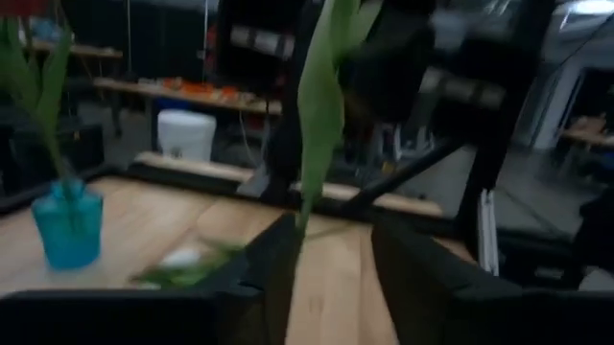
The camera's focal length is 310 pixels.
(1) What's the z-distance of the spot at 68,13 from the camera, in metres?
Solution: 3.736 m
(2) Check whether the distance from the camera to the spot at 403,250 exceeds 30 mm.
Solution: yes
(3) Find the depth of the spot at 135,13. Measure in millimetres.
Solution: 3794 mm
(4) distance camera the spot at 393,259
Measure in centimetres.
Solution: 8.6 cm
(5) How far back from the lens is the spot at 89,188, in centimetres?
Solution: 59.1 cm
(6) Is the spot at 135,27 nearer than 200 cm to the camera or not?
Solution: no
